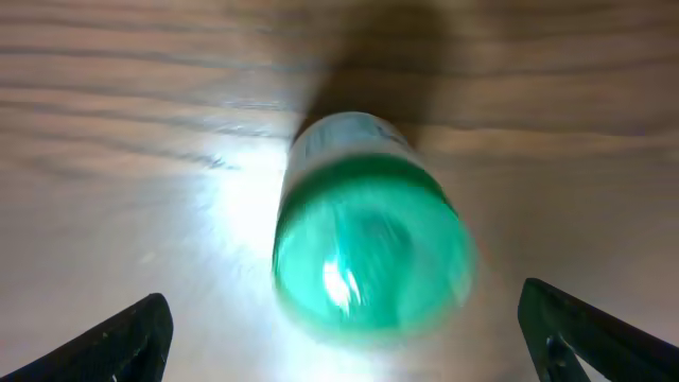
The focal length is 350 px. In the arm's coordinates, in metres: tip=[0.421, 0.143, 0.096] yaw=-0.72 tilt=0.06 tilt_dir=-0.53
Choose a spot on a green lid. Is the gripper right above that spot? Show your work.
Green lid: at (373, 249)
Where the gripper would land: (333, 278)
Gap right in the image: about 0.013 m
Gap up in the image: about 0.010 m
Image right, in the arm's axes = (cos(yaw), sin(yaw)) = (cos(-0.72), sin(-0.72)) = (0.752, -0.659)
Image up, in the arm's axes = (-sin(yaw), cos(yaw)) = (0.659, 0.752)
Move = gap right * image right + gap up * image up = 0.013 * (0.752, -0.659) + 0.010 * (0.659, 0.752) = (0.016, -0.001) m
New position = tip + move = (0.421, 0.143) + (0.016, -0.001) = (0.437, 0.142) m
Length of the move = sqrt(0.016^2 + (-0.001)^2) = 0.016 m
Lined up (within 0.02 m)? 0.016 < 0.02, so yes
